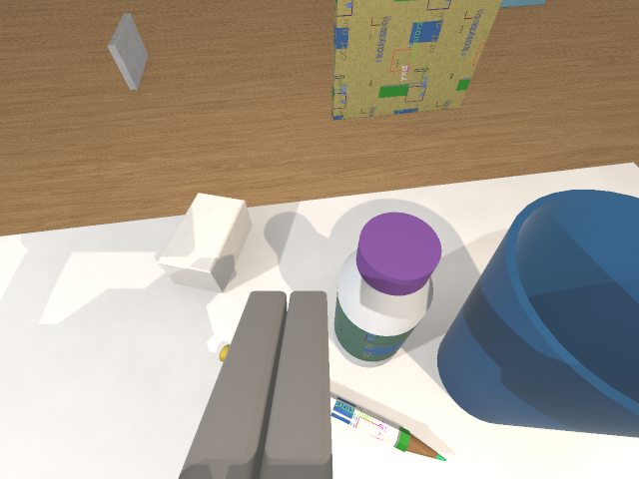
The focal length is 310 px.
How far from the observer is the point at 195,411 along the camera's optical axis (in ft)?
0.576

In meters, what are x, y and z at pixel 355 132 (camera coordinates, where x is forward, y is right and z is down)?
(1.487, 0.174, -0.511)

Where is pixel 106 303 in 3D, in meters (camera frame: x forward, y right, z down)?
(0.212, -0.145, 0.044)

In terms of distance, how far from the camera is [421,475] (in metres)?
0.159

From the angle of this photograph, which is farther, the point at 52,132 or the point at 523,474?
the point at 52,132

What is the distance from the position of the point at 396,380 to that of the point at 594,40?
2849mm

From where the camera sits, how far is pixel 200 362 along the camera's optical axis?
19.0 centimetres

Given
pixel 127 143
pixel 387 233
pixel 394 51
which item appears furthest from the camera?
pixel 127 143

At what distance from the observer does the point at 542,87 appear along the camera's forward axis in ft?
5.569

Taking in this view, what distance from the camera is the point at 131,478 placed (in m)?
0.159

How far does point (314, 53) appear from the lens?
1925 millimetres

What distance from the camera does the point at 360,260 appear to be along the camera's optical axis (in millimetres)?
116

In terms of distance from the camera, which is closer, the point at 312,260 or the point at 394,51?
the point at 312,260

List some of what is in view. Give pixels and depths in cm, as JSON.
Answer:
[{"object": "cup", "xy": [576, 305], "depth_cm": 15.1}, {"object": "pencil", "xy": [372, 424], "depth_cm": 16.3}, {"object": "bottle", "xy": [384, 287], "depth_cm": 11.4}, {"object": "block", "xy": [207, 242], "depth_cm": 20.2}]

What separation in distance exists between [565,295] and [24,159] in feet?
6.348

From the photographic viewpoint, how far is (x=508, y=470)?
0.524 feet

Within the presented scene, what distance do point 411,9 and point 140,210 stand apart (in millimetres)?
1300

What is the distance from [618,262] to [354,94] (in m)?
1.478
